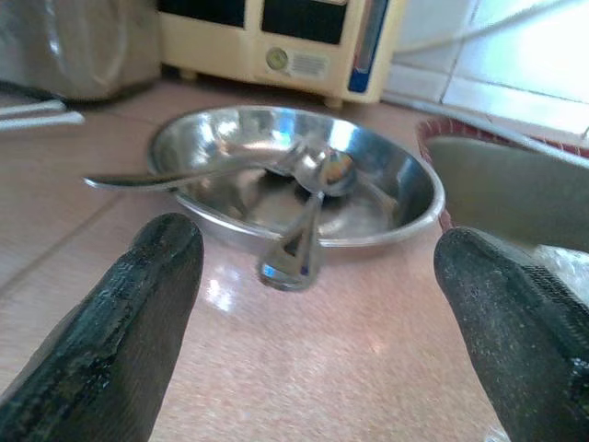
distance camera to the bowl located at (405, 197) - 22 centimetres
estimated depth of the spot at (385, 35) - 32 centimetres
distance camera to the spot at (288, 64) - 34 centimetres
distance to the spot at (455, 408) minus distance to the spot at (449, 255) - 4 centimetres
the spot at (223, 276) camera range - 17 centimetres
proximity winner the spot at (325, 400) vs the spot at (538, 269) - The spot at (538, 269)
d(the spot at (325, 400), the bowl located at (405, 197)) - 13 centimetres
the spot at (223, 276)–the spot at (288, 64) distance - 24 centimetres
